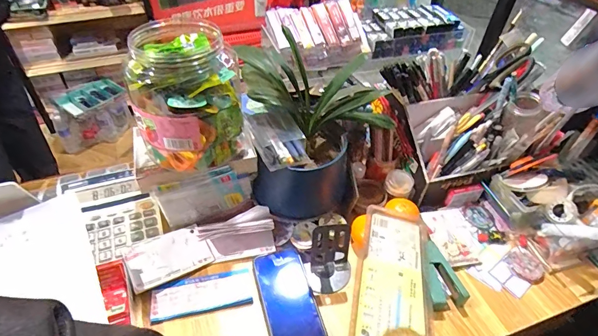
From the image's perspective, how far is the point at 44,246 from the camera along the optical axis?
0.561 m

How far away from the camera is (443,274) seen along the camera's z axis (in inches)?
23.21

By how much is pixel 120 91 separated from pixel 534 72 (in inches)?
71.83

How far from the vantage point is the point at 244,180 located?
24.18 inches

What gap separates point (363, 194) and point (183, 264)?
34.6 cm

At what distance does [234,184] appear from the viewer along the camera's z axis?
2.004 feet

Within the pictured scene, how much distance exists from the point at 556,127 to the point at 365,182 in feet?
1.138

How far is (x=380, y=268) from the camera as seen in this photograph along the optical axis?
565mm

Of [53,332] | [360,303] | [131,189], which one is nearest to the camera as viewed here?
[53,332]

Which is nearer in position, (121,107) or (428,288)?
(428,288)

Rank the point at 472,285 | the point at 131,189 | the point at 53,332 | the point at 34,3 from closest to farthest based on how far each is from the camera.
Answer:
the point at 53,332, the point at 472,285, the point at 131,189, the point at 34,3

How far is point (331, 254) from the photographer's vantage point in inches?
22.32

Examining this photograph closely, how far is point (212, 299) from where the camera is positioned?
56.3 cm

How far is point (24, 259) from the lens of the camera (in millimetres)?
553

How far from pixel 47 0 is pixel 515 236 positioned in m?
1.990

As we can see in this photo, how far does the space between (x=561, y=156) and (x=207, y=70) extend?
0.712m

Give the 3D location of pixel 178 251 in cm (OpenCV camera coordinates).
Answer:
(-19.6, 13.5, 60.6)

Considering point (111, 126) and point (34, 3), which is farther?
point (111, 126)

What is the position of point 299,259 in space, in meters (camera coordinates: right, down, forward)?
(0.000, 0.148, 0.602)

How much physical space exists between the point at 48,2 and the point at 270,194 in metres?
1.650

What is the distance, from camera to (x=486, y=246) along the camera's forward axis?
64.5cm

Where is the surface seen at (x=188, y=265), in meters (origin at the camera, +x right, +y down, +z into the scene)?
(-0.176, 0.155, 0.594)

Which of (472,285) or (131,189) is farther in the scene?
(131,189)
